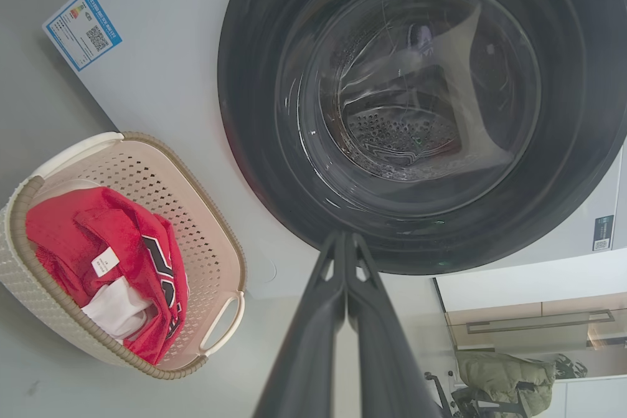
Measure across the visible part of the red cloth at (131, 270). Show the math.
Actual size ≈ 20.0 cm
Edges: (49, 199), (184, 317)
Apparent size = √((184 − 49)² + (317 − 199)²) = 179 px
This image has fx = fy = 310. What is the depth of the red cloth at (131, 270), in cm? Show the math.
Distance = focal length × actual size / apparent size = 310 × 20.0 / 179 = 34.6 cm
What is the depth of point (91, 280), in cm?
32.3
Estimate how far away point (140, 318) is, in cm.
34.6
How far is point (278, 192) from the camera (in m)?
0.419
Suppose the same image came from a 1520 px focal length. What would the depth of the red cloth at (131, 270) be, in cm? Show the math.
Distance = focal length × actual size / apparent size = 1520 × 20.0 / 179 = 169.8 cm
